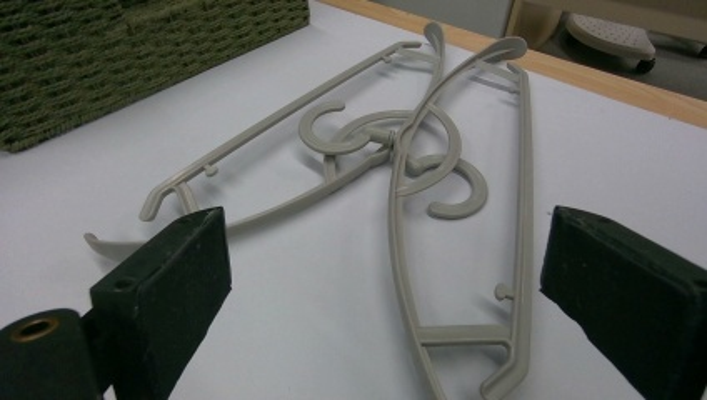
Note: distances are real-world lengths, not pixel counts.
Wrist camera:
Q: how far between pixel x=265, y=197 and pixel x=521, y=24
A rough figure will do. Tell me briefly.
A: About 148 cm, straight-line.
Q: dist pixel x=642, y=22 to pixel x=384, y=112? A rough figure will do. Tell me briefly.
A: About 123 cm apart.
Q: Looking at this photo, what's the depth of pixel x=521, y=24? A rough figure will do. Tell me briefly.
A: Somewhere near 139 cm.
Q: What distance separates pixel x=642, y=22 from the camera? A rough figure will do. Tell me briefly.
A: 109 cm from the camera.
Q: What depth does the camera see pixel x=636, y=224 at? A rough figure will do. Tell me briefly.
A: Somewhere near 25 cm.
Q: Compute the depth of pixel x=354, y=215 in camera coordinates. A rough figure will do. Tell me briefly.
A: I'd say 27 cm.
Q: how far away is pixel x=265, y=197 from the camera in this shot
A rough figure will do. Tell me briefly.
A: Somewhere near 28 cm.
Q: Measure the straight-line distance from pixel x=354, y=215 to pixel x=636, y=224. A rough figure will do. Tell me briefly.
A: The distance is about 20 cm.
